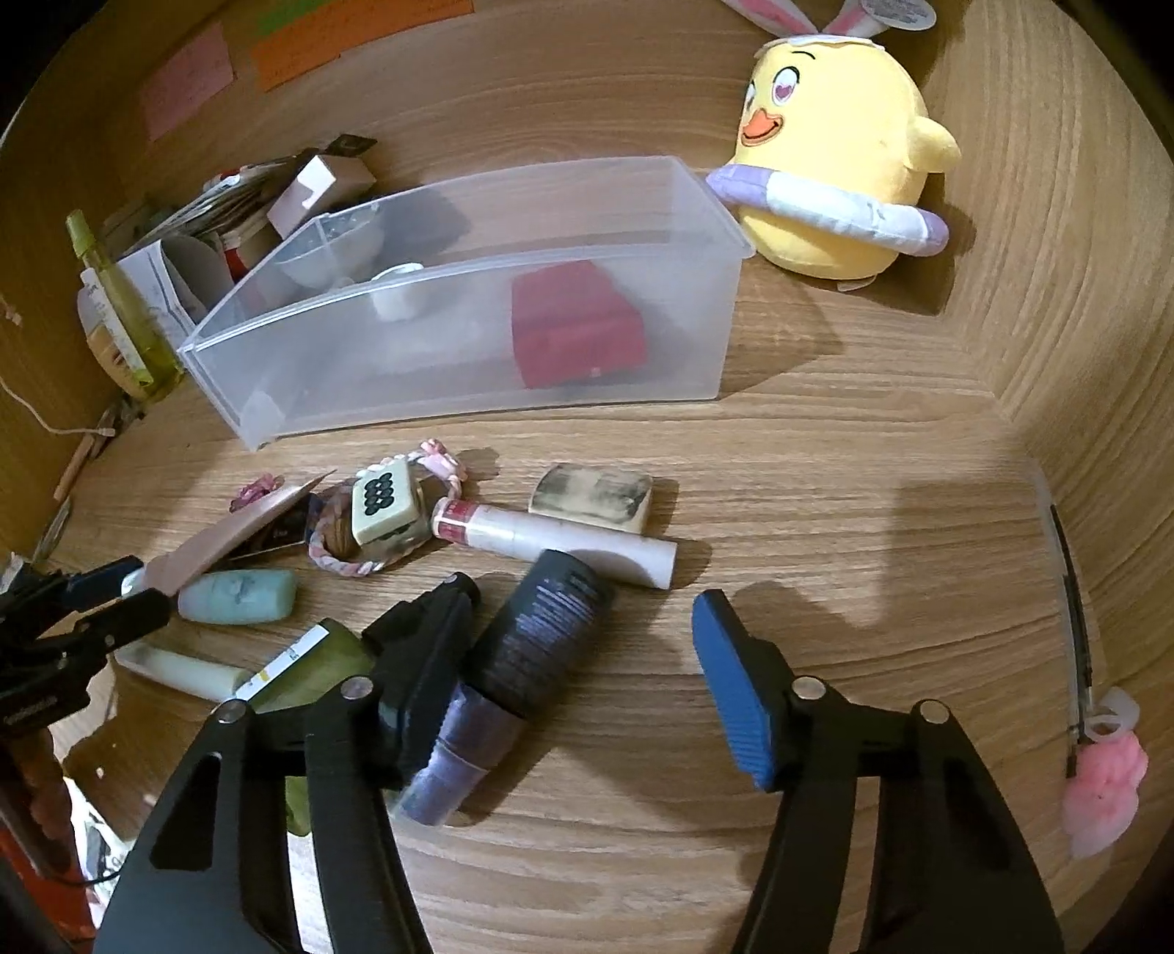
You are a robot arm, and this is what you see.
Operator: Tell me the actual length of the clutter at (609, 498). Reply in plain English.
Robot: It measures roughly 4.0 cm.
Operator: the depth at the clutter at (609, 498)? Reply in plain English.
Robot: It's 15.2 cm away.
